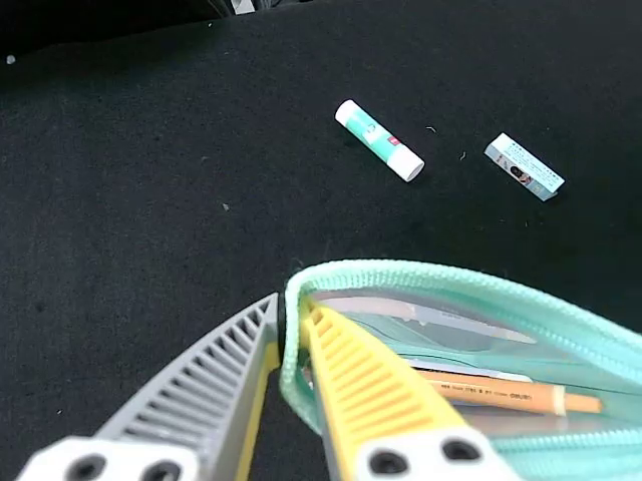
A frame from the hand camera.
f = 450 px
how long the small blue box seen at (x=524, y=166) in real life
In cm, please. Format: JSON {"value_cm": 5.1}
Determine whether the pouch seen at (x=451, y=286) or the glue stick seen at (x=378, y=140) is closer to the camera. Format: JSON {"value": "pouch"}
How far are the small blue box seen at (x=524, y=166) and the pouch seen at (x=451, y=286) from each other (cm)? Format: JSON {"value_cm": 19.2}
